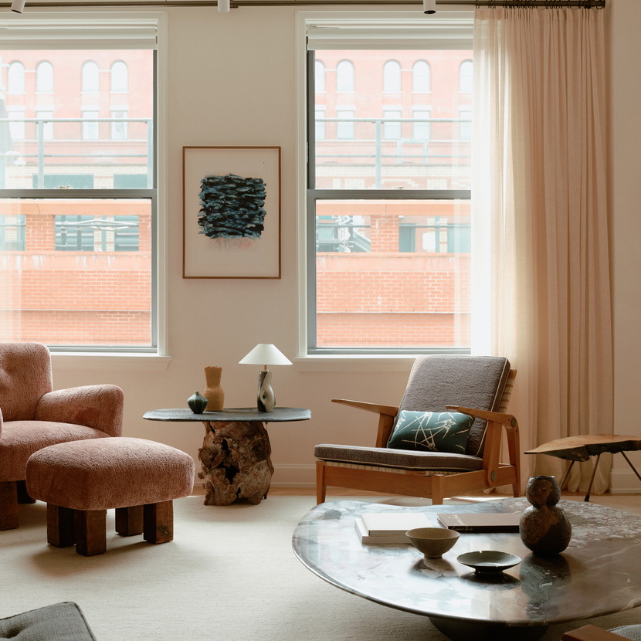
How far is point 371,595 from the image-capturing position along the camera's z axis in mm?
2259

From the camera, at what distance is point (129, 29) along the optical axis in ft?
17.0

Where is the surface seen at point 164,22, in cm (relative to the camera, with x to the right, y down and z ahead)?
(-97, -186, 506)

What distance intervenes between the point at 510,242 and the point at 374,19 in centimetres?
163

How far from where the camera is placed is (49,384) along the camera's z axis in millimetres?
4704

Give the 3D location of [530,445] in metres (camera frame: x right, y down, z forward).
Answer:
(1.24, 0.74, 4.95)

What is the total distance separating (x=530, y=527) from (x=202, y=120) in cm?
344

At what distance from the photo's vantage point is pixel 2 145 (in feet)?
17.1

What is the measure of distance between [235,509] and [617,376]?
239 centimetres

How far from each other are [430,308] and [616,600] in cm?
321

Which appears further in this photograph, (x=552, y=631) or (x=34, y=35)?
(x=34, y=35)

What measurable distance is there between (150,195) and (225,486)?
1916 mm

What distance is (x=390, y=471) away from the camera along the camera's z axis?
4.00 meters

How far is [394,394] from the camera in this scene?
16.9 feet

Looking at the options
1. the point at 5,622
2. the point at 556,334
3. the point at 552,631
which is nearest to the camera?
the point at 5,622

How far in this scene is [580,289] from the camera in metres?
4.97

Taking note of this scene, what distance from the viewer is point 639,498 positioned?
15.9 feet

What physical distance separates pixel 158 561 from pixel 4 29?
353 cm

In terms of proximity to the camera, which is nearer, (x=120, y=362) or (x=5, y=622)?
(x=5, y=622)

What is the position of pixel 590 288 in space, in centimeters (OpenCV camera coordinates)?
(161, -19, 498)

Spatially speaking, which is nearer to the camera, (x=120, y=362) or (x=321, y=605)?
(x=321, y=605)

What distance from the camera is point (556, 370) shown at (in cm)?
495

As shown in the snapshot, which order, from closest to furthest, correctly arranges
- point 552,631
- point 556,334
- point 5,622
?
1. point 5,622
2. point 552,631
3. point 556,334
